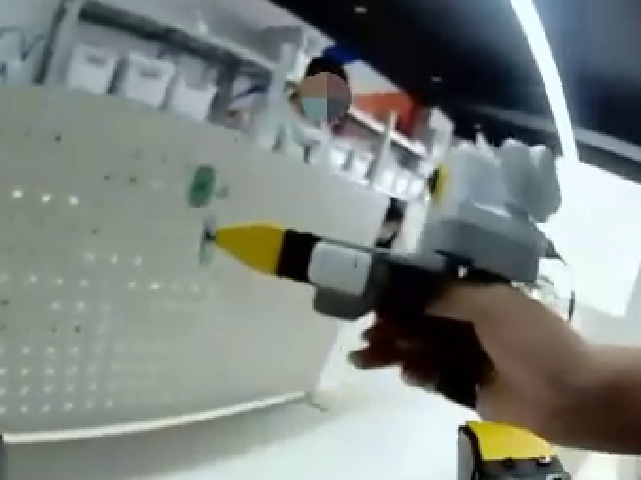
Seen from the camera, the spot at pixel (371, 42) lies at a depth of three hundred sixty-seven centimetres.
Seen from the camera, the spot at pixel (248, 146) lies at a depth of forty-two centimetres.
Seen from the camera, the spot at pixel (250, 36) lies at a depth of three hundred nine centimetres.
